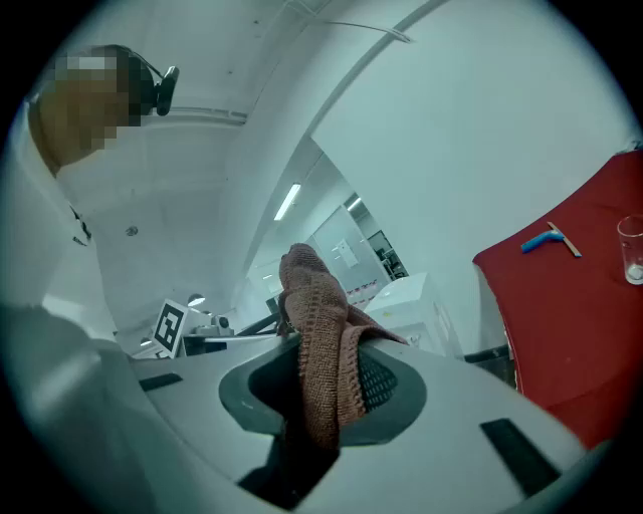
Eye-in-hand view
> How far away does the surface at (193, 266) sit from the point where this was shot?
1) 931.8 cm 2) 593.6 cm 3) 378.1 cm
3
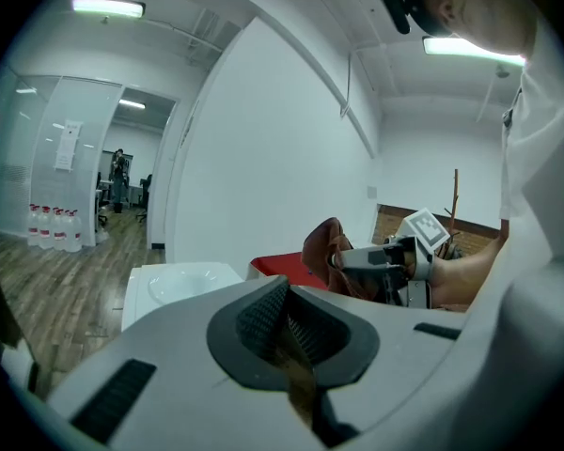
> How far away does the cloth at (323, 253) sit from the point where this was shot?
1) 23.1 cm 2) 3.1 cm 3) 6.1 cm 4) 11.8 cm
1
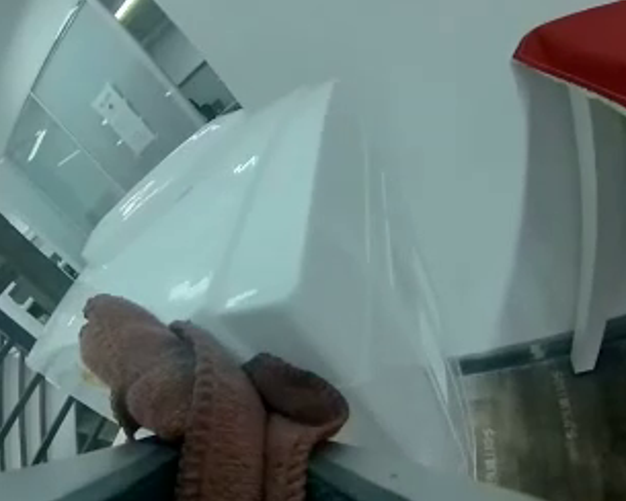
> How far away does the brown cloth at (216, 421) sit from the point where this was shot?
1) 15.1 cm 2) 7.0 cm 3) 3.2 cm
2
